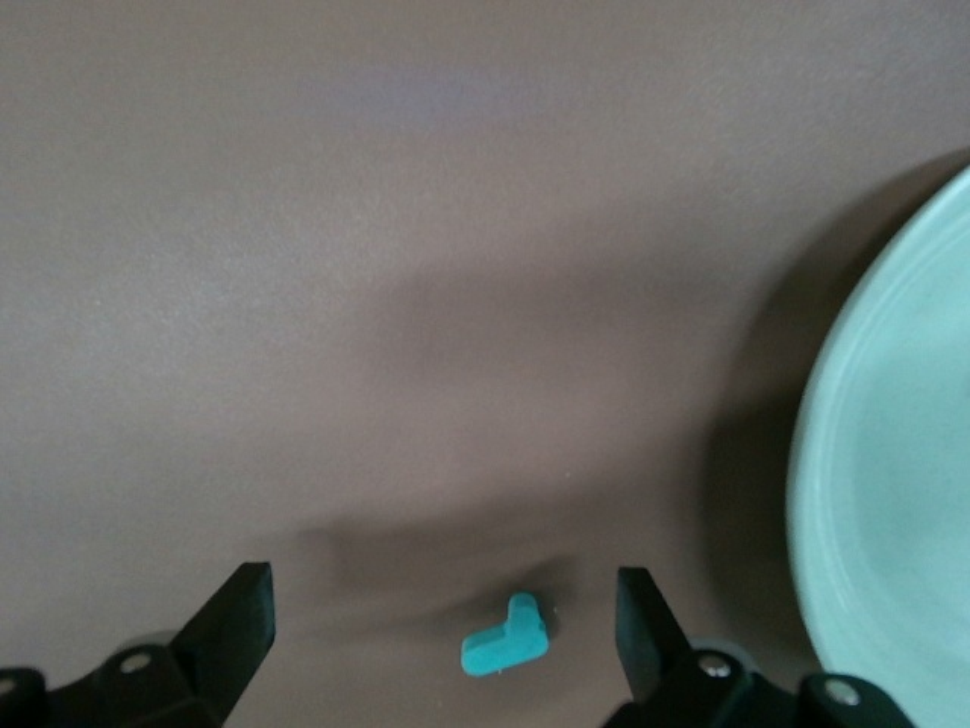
### Give me the in-plane correction for aiming the gripper at the mint green plate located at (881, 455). A rough figure will do.
Right: 5 inches / up: 1 inch.

### If I'm looking through this camera, how far away is the mint green plate? A rough figure will do.
About 6 inches.

